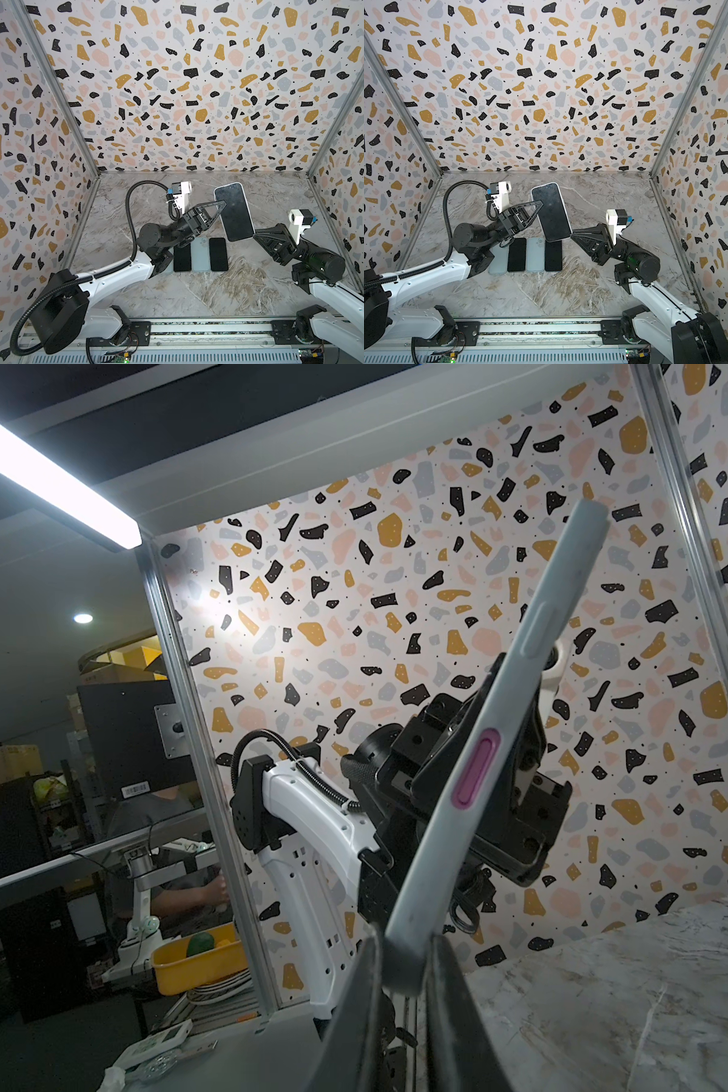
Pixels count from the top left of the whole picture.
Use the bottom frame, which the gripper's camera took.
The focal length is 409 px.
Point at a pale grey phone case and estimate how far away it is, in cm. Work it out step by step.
Location: (494, 742)
Opposite edges: (391, 987), (590, 500)
Size in pixels = sqrt((590 - 391)**2 + (987 - 500)**2) = 526 px
Real size ~ 14.2 cm
Depth = focal length * real size / size in pixels = 409 * 14.2 / 526 = 11.0 cm
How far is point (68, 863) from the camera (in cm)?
75.1
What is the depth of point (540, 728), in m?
0.215
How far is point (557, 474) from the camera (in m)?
0.824
